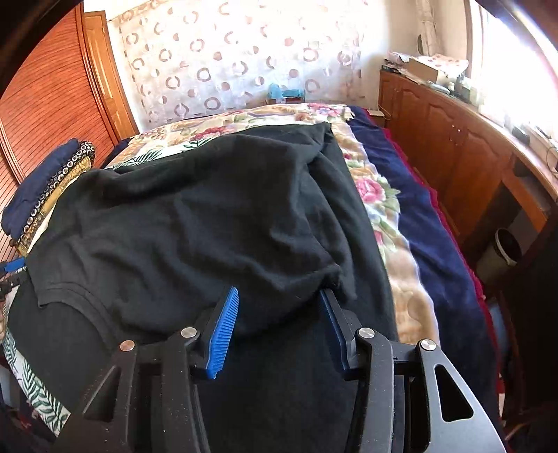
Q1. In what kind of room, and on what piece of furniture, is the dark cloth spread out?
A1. The dark cloth is spread on a bed in what looks like a bedroom.

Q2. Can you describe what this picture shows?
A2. A wide-angle view shows a gripper with blue-tipped fingers over a bed layered with dark cloth and a floral cover, with wooden cabinets to the right and a patterned pale hanging at the back.

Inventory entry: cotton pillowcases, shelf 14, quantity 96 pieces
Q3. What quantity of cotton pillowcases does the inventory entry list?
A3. The entry lists 96 pieces.

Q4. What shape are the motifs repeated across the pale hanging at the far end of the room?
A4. Many of the motifs are rings or rough circles.

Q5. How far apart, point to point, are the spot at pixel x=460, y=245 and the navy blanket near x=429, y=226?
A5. 66.4 centimetres

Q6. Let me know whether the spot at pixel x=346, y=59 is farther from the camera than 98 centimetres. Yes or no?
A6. yes

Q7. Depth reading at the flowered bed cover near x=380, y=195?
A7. 58.2 centimetres

